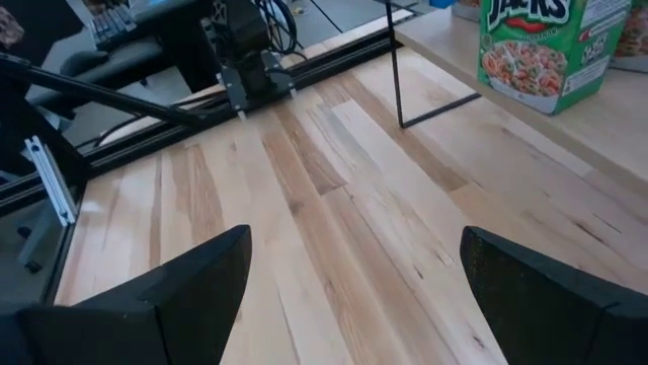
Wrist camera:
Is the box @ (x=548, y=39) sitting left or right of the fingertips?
Right.
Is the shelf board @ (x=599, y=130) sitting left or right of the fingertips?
Right.
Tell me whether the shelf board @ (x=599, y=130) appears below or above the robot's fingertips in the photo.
Above.
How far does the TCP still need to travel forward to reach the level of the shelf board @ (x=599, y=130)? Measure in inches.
Approximately 4.4 in.
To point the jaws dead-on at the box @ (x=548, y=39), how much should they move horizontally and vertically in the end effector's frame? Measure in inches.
4.9 in right, 2.7 in up.
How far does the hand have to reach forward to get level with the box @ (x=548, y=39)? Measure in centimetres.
Approximately 12.3 cm.
